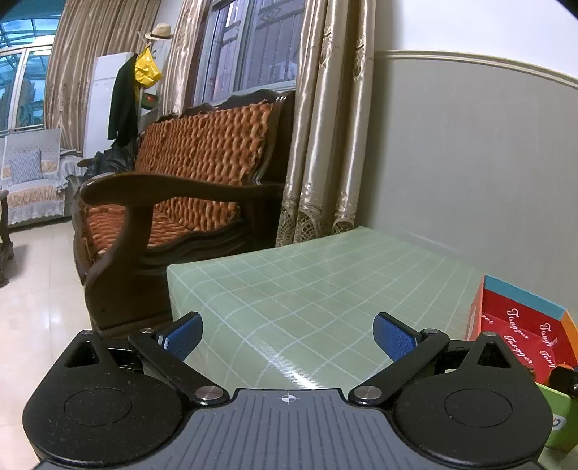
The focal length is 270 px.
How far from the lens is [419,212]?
66.5 centimetres

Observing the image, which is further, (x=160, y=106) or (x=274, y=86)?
(x=160, y=106)

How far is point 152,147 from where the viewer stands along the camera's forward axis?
1534mm

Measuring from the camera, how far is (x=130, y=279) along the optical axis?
0.57 metres

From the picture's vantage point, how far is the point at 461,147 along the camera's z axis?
0.55 meters

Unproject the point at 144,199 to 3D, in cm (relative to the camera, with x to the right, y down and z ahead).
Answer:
(-32.0, -11.2, 53.0)

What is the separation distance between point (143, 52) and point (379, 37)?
80.50 inches

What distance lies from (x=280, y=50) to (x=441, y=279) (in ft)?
4.61

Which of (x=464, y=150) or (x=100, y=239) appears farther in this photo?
(x=100, y=239)

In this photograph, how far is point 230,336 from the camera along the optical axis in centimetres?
25.7

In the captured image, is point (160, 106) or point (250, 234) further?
point (160, 106)

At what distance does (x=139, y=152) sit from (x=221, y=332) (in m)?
1.96

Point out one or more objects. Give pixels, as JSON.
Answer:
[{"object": "box", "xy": [520, 325]}]

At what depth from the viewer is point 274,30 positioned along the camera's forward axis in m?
1.20

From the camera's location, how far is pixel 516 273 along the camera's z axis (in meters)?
0.49

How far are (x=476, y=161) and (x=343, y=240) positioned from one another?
40.6 cm

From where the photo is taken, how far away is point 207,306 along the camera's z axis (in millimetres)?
286

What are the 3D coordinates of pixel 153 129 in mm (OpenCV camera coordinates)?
(-976, -865, 1623)
